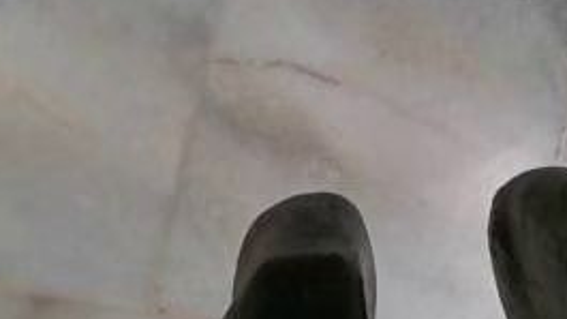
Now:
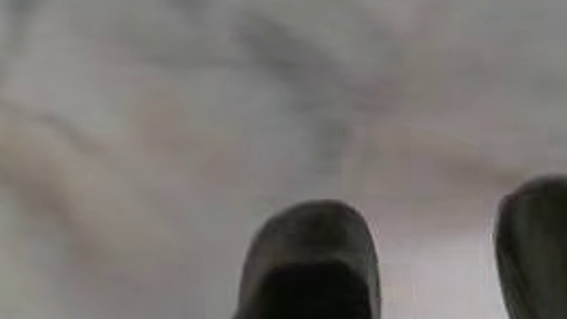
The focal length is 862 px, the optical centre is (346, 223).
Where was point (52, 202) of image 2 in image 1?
[311, 137]
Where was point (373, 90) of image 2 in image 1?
out of view
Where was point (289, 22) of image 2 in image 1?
out of view
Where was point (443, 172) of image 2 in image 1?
out of view
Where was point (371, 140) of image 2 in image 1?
out of view
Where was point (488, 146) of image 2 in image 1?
out of view
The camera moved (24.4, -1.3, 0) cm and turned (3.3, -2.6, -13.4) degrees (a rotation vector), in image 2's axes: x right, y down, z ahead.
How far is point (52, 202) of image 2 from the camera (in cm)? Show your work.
Same point in image 1: (311, 137)
Lens distortion: small
Without the rotation = (311, 137) rotated by (-3.3, 2.6, 13.4) degrees = (365, 185)
Shift in x = 365 - 52 = 313 px
Pixels from centre = 365 - 346 = 19 px
Depth = (focal length × move right - pixels from centre × move ahead) / shift = (862 × 24.4 - 19 × 0) / 313 = (21032.8 - 0) / 313 = 21032.8 / 313 = 67.2 cm
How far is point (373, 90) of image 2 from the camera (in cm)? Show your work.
Same point in image 1: out of view, so can't triangulate
Depth ≈ 66.8 cm
